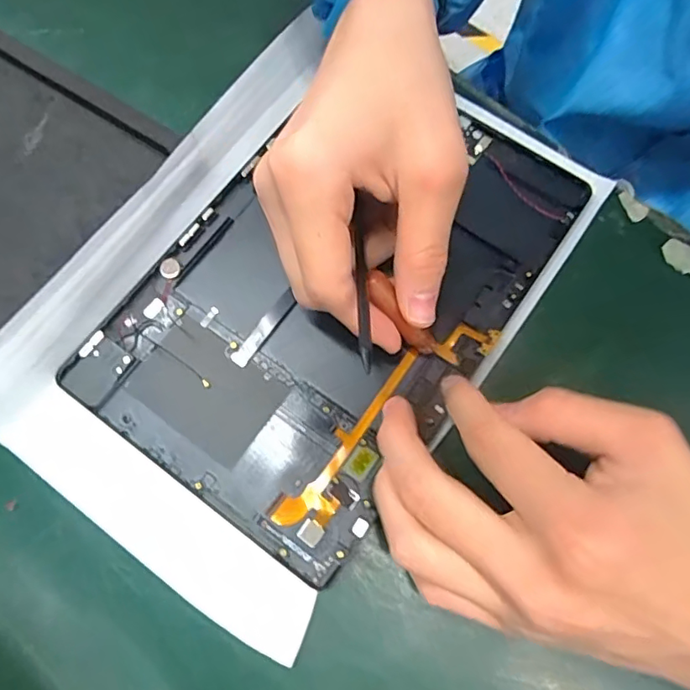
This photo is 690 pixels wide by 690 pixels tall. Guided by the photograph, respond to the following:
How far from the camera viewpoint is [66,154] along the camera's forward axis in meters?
0.279

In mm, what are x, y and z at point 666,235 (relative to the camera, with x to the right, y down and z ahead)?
(167, -57, 276)

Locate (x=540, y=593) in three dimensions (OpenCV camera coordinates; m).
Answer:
(0.063, 0.080, 0.171)

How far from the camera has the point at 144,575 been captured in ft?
0.741

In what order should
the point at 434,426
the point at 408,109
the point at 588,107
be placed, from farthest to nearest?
the point at 588,107 → the point at 434,426 → the point at 408,109

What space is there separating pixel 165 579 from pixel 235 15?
0.303 meters

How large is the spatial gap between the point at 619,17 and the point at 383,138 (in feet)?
0.563

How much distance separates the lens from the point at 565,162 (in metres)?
0.285

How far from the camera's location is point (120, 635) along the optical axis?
0.718 ft

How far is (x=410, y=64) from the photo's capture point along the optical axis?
0.206 metres

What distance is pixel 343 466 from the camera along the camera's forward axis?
0.786ft

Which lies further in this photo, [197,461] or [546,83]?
[546,83]

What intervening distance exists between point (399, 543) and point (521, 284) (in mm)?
141

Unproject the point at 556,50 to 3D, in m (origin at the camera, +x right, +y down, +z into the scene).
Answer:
(0.126, -0.176, 0.319)

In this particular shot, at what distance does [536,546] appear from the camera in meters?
0.173

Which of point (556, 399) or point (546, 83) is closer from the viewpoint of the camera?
point (556, 399)

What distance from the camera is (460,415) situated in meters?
0.213

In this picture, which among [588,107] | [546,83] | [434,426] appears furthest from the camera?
[546,83]

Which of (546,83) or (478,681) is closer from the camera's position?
(478,681)

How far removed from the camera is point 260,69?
0.276 meters

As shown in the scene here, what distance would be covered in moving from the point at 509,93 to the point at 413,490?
1.011 feet

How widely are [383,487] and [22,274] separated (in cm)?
19.8

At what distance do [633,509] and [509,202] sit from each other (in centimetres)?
16.8
